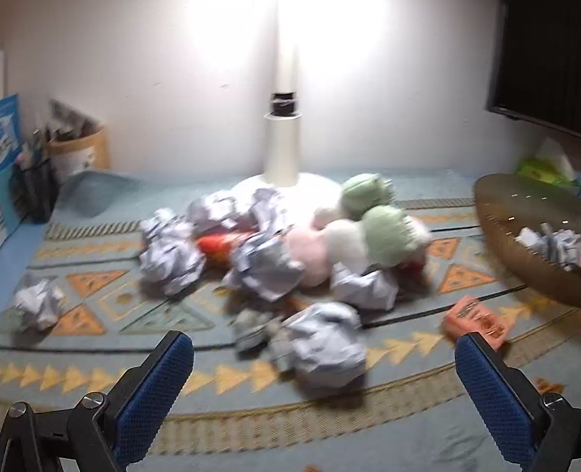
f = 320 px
Where along the depth axis is pixel (164,182), counting from the camera in cm? Digits only.
47.3
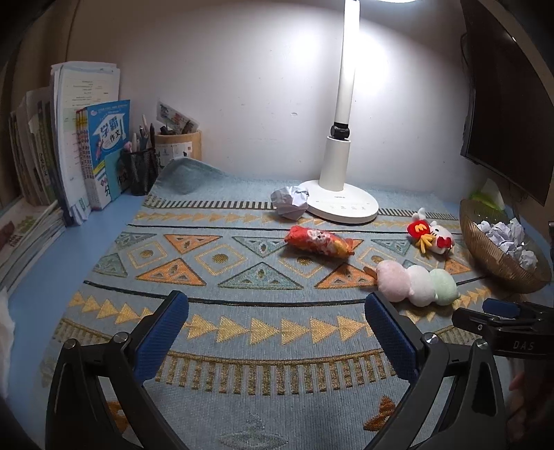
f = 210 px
Where along the depth axis is pixel (393,394), counting from the camera in cm? Digits only.
11.1
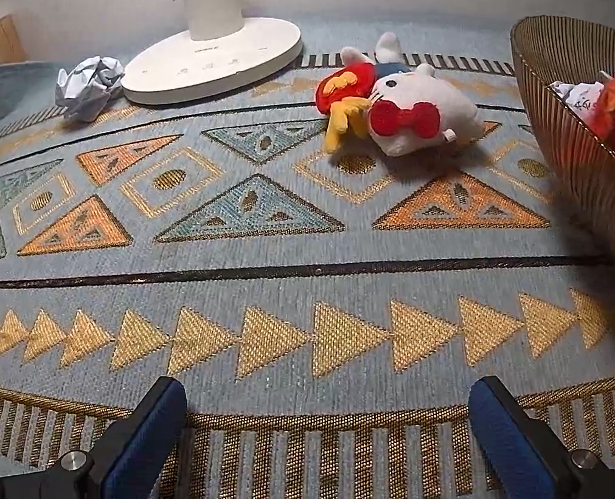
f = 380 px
Where along the depth axis is pixel (78,154), counting from the camera in cm? Digits only.
22.5
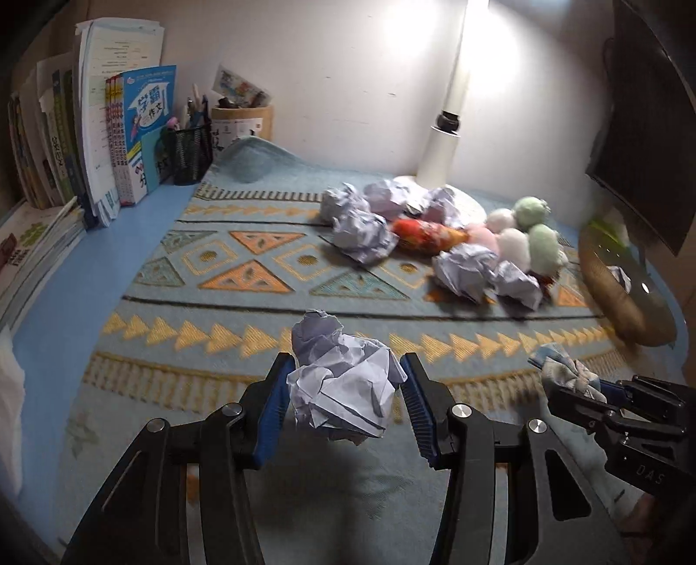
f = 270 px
Where along the depth axis is pixel (331,132), counting from the camera in cm? Digits only.
38.3
